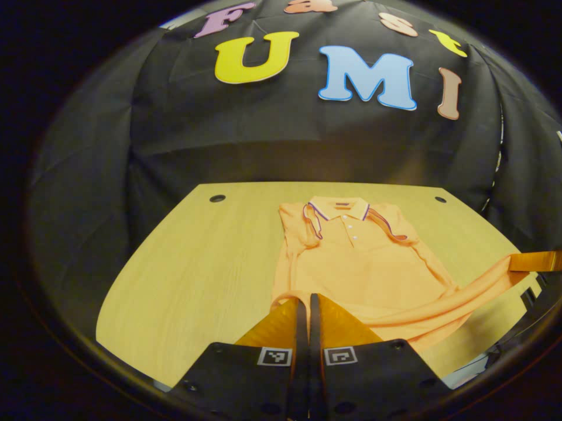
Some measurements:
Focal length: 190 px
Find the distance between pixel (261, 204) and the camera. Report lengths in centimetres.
Roughly 60.3 cm
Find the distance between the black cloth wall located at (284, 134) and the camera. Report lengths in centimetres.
Roughly 66.2 cm
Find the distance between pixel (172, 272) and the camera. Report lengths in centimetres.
Roughly 33.9 cm
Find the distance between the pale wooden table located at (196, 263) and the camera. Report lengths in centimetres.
Roughly 36.9 cm
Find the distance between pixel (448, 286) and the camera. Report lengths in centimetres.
Roughly 23.1 cm
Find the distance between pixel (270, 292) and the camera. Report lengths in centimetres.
Roughly 30.4 cm
